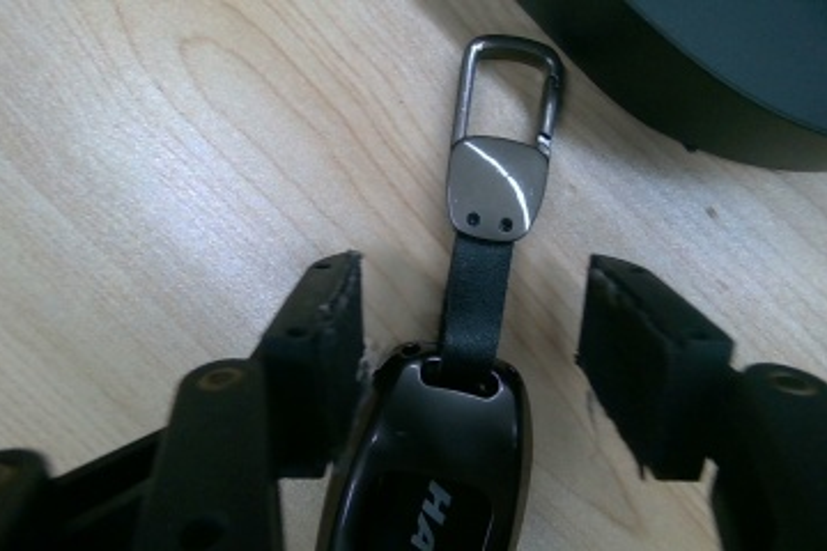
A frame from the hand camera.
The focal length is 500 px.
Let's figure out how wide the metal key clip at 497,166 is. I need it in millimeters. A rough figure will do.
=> Roughly 21 millimeters.
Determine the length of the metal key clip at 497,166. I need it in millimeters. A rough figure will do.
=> Roughly 43 millimeters.
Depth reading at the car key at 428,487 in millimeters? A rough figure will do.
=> Roughly 86 millimeters.
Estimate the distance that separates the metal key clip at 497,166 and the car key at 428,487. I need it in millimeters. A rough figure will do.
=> Roughly 62 millimeters.
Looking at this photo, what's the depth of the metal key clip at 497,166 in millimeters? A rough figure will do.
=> Roughly 101 millimeters.
